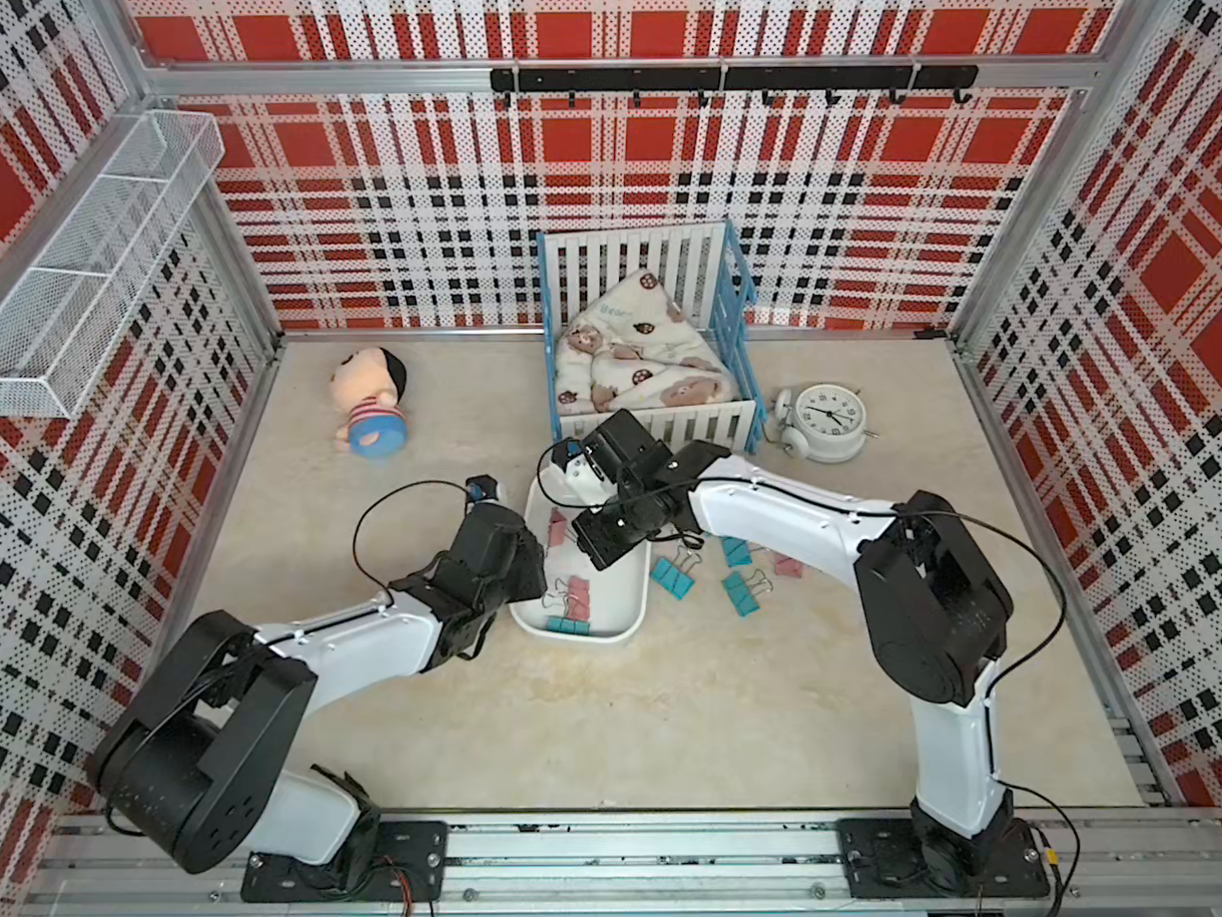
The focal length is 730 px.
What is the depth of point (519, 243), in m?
1.159
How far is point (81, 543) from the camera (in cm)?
82.4
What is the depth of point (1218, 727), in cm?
78.4
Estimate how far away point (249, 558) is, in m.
0.980
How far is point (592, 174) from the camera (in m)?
1.062
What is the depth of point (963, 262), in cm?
116.9
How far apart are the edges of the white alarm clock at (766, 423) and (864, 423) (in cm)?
13.8
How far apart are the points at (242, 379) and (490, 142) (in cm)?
57.4
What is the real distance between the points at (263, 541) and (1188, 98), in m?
1.246
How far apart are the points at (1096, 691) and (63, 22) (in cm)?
140.8
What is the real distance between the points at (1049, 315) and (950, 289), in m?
0.177
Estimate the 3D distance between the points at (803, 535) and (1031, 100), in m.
0.753
